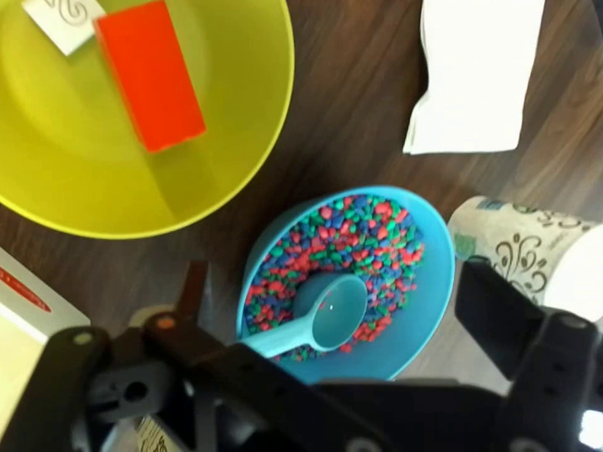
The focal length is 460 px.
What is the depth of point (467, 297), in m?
0.156
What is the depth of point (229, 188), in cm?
26.3
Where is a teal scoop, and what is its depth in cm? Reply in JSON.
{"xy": [341, 314], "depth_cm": 35.5}
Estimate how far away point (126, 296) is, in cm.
33.7
